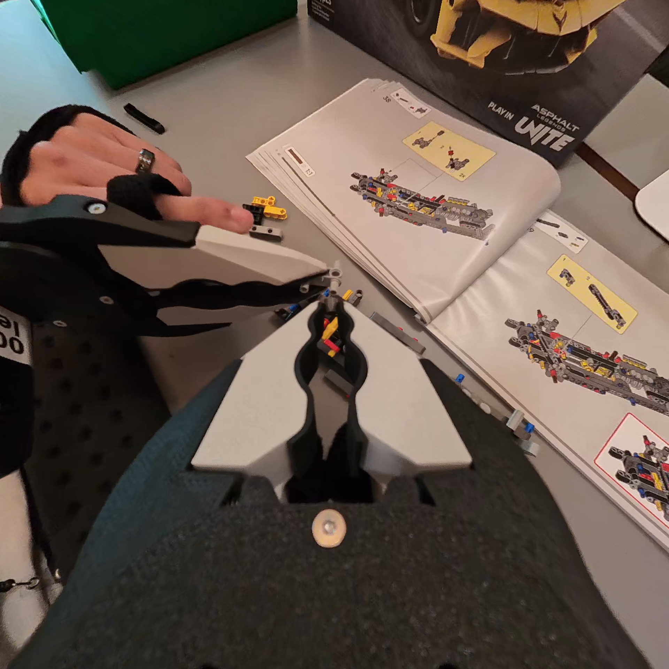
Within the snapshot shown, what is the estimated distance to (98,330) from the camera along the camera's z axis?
0.169 meters

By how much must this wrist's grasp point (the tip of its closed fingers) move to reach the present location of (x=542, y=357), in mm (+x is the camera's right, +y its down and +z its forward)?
(184, 36, 95)

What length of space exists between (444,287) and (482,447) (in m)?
0.207

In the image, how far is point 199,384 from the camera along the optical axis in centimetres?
24.1

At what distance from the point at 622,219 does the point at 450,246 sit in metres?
0.199

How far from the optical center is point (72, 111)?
0.153 meters

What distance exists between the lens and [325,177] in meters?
0.304

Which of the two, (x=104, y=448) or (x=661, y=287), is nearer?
(x=104, y=448)

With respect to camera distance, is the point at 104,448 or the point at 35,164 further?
the point at 104,448

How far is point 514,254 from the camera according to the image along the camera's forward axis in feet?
0.903

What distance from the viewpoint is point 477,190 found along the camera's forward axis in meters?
0.276

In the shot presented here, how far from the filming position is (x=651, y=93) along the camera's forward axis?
347mm

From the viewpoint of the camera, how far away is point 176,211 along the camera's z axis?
137 mm

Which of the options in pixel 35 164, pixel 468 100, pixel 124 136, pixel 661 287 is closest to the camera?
pixel 35 164

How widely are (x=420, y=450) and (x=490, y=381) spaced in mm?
208

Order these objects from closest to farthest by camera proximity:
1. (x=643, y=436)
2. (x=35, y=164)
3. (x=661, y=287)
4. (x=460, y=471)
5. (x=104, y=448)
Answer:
1. (x=460, y=471)
2. (x=35, y=164)
3. (x=104, y=448)
4. (x=643, y=436)
5. (x=661, y=287)

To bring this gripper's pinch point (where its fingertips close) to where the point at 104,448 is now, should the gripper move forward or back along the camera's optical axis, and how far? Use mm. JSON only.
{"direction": "forward", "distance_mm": 53}

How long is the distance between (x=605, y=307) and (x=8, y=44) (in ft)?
2.502

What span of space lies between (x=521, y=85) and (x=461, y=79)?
6.5 cm

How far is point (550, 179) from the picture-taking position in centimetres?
26.6

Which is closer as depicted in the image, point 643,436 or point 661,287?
point 643,436

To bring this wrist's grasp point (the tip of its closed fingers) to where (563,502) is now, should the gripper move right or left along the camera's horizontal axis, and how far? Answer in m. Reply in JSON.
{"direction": "right", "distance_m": 0.178}

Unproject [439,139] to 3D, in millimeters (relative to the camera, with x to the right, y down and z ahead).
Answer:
(116, -217, 312)

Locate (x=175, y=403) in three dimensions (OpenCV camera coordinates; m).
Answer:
(-0.134, 0.058, 0.236)

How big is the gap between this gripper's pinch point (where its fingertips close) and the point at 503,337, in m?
0.182

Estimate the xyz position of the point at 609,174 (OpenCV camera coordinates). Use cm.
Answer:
(30.5, -17.7, 31.1)

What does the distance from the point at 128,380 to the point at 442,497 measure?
24.8cm
